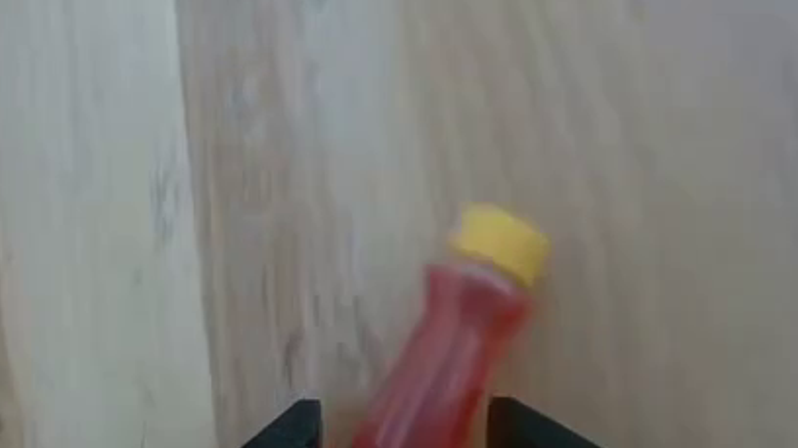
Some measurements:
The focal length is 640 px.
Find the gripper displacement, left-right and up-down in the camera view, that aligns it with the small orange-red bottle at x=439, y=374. Right by 0.7 cm, then up by 0.8 cm.
